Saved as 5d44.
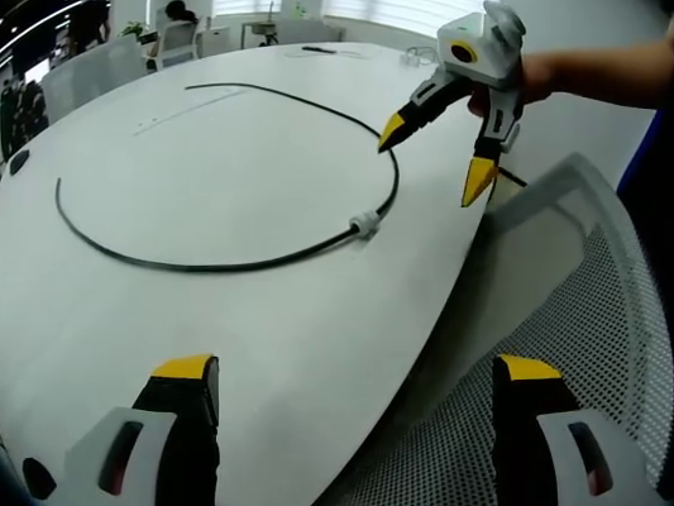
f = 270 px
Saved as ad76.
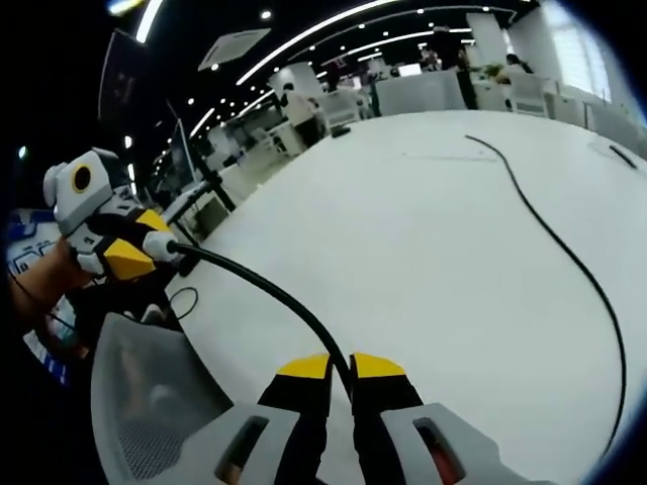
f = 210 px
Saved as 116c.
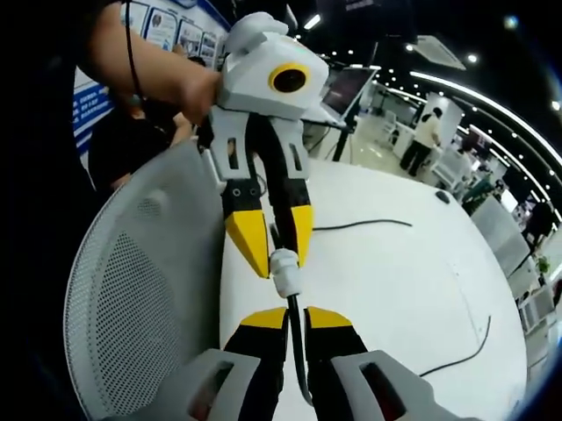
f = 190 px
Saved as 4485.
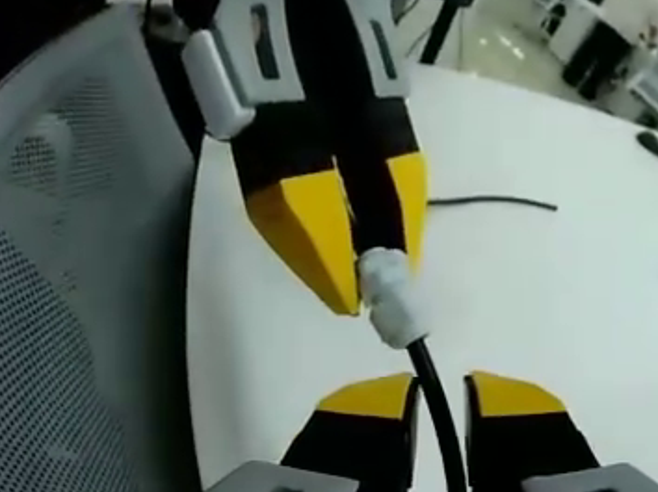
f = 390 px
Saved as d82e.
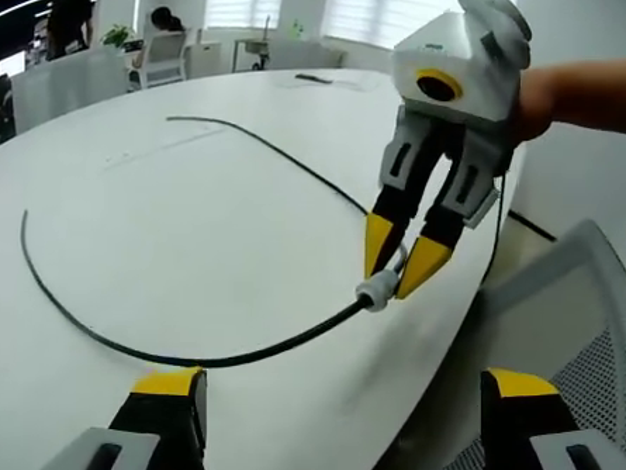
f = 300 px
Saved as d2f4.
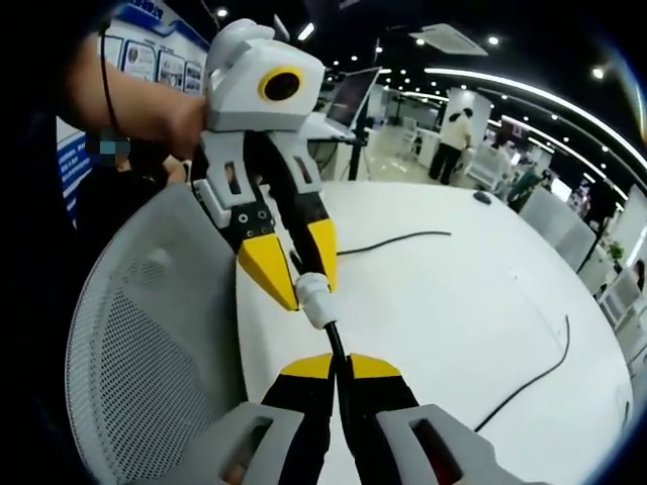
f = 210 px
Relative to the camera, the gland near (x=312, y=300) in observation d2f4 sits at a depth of 0.122 metres.
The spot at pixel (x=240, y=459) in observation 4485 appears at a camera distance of 0.222 metres.
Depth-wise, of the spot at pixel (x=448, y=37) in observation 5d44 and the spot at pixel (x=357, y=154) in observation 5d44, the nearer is the spot at pixel (x=448, y=37) in observation 5d44.
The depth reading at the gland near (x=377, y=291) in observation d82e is 0.189 metres.
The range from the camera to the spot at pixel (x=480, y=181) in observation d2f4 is 2.302 metres.
